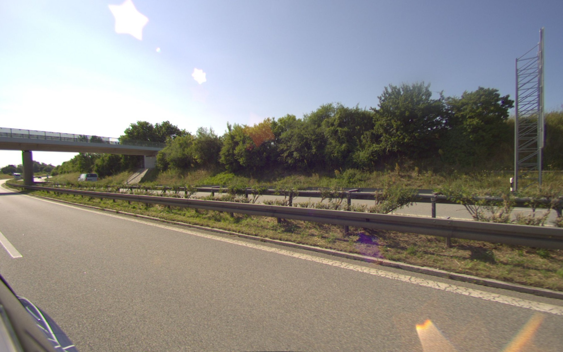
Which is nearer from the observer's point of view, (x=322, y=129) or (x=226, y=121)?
(x=322, y=129)

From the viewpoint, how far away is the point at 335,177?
26.0 meters

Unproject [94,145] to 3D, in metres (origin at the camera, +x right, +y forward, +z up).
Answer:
(-29.54, 47.23, 4.59)

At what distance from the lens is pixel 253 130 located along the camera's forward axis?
34130 millimetres

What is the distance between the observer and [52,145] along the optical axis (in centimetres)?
4201

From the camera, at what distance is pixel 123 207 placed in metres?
13.7

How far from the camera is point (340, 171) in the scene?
2668 centimetres

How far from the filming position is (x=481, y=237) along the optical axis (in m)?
4.51

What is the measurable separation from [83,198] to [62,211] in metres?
5.92

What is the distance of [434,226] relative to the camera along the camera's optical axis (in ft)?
16.2

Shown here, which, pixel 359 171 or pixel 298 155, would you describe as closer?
pixel 359 171

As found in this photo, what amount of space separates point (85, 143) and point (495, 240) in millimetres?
53433

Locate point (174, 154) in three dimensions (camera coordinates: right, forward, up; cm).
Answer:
(-1666, 4774, 328)

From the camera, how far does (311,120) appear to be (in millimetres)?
31727

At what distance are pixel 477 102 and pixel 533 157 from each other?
4.72 meters

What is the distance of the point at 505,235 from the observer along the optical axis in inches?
171

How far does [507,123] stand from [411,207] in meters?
15.3

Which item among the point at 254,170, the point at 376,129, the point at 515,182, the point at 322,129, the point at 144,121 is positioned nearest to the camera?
the point at 515,182

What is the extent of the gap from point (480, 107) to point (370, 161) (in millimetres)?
8416

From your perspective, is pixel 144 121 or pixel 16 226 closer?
pixel 16 226

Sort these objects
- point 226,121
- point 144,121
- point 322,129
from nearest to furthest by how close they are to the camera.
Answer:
point 322,129 → point 226,121 → point 144,121

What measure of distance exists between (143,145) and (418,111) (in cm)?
5106

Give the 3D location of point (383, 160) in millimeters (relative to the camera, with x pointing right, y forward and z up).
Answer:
(9169, 25109, 1195)
